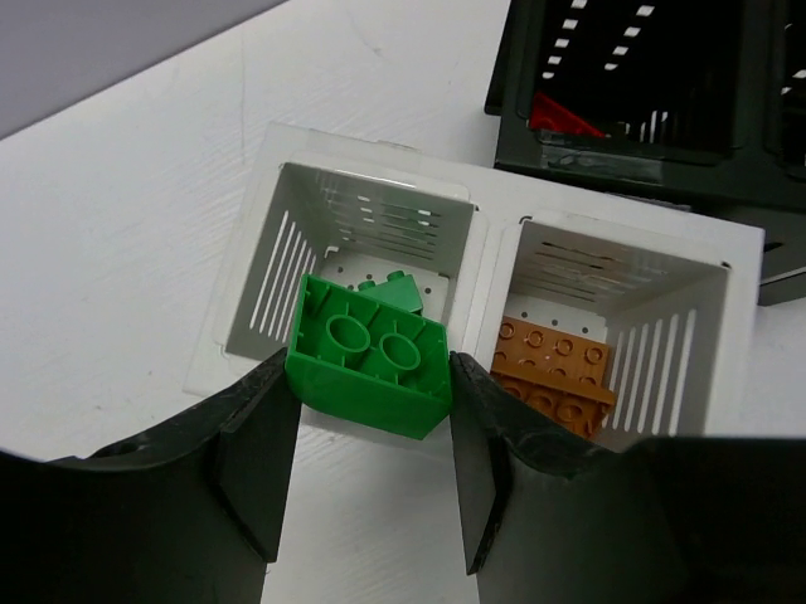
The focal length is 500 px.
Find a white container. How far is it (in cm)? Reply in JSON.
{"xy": [647, 279], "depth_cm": 20.5}
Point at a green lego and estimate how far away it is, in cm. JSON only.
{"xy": [368, 361], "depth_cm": 13.3}
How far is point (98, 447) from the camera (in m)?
0.298
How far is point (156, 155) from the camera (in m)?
0.330
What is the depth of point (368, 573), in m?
0.280
